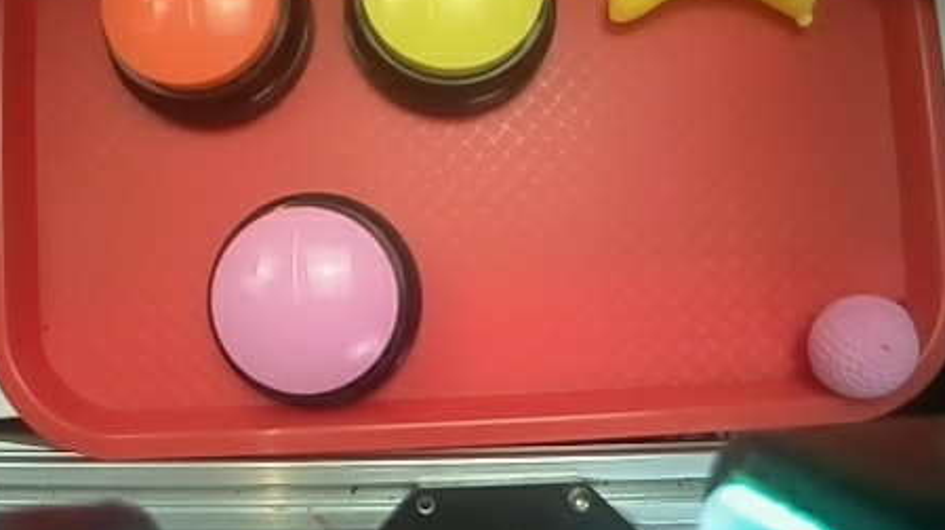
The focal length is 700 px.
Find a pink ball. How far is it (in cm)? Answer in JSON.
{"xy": [859, 343], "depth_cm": 26.6}
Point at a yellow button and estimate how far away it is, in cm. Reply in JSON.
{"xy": [451, 1], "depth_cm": 26.2}
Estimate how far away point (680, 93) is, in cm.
29.8
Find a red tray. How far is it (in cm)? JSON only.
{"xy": [687, 268], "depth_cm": 29.6}
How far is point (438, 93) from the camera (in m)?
0.279
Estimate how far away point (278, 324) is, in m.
0.264
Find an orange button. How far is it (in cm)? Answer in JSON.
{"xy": [198, 13], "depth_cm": 26.4}
